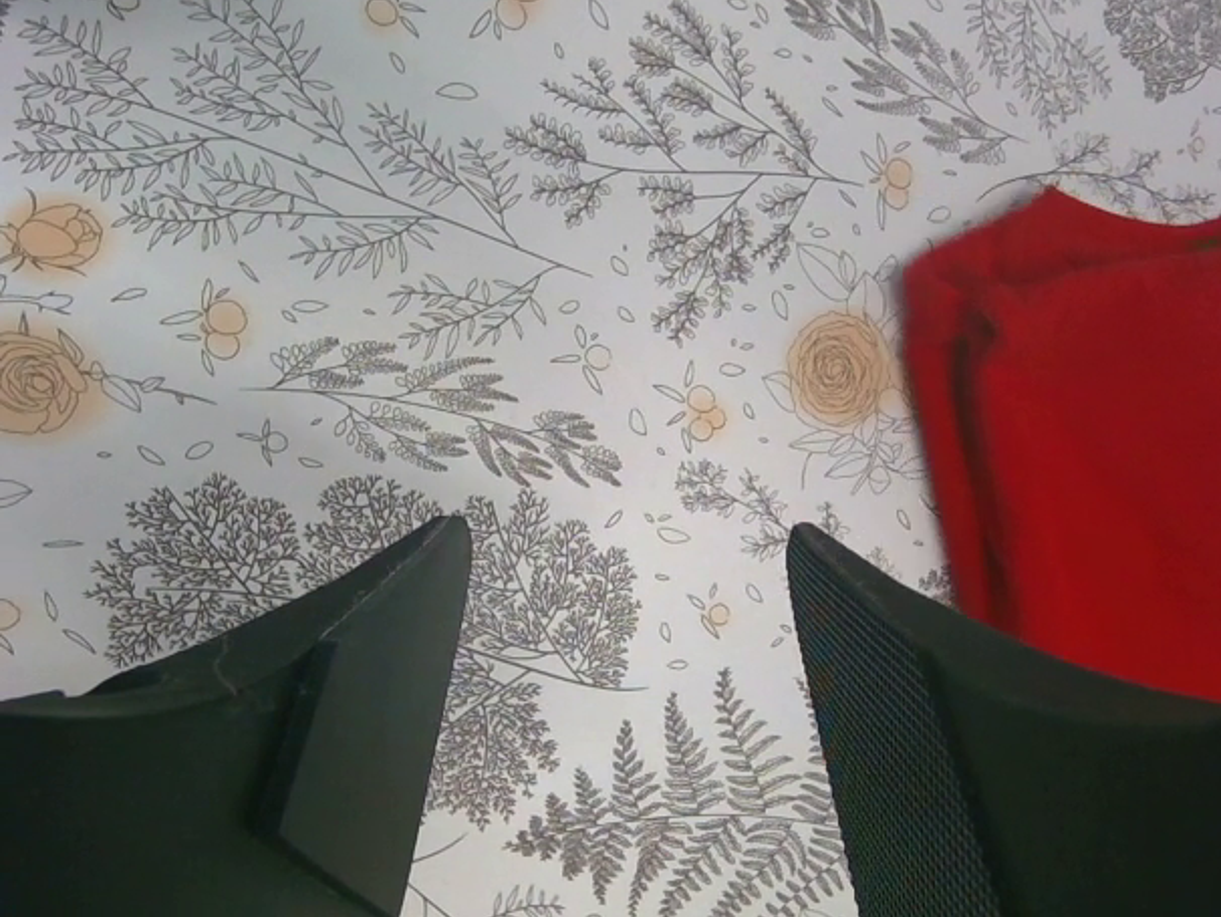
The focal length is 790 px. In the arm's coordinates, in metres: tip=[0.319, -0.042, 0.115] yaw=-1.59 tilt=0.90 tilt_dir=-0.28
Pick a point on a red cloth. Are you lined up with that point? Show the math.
Red cloth: pixel (1099, 355)
Where the gripper would land if lowered vertically: (525, 496)
Error right in the image ≈ 0.200 m
Error up in the image ≈ 0.049 m
Image right, in the arm's axes = (cos(yaw), sin(yaw)) = (cos(-1.59), sin(-1.59)) = (-0.019, -1.000)
Image up, in the arm's axes = (-sin(yaw), cos(yaw)) = (1.000, -0.019)
Move = error right × image right + error up × image up = 0.200 × (-0.019, -1.000) + 0.049 × (1.000, -0.019) = (0.045, -0.201) m
Goal = tip + move = (0.319, -0.042) + (0.045, -0.201) = (0.364, -0.243) m
Distance to move = √(0.045² + (-0.201)²) = 0.206 m
Lined up (within 0.02 m)? 0.206 ≥ 0.02, so no
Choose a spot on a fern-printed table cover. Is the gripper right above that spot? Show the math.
Fern-printed table cover: pixel (526, 244)
Where the gripper would land if lowered vertically: (525, 496)
Error right in the image ≈ 0.000 m
Error up in the image ≈ 0.077 m
Image right, in the arm's axes = (cos(yaw), sin(yaw)) = (cos(-1.59), sin(-1.59)) = (-0.019, -1.000)
Image up, in the arm's axes = (-sin(yaw), cos(yaw)) = (1.000, -0.019)
Move = error right × image right + error up × image up = 0.000 × (-0.019, -1.000) + 0.077 × (1.000, -0.019) = (0.077, -0.001) m
Goal = tip + move = (0.319, -0.042) + (0.077, -0.001) = (0.396, -0.043) m
Distance to move = √(0.077² + (-0.001)²) = 0.077 m
Lined up (within 0.02 m)? 0.077 ≥ 0.02, so no
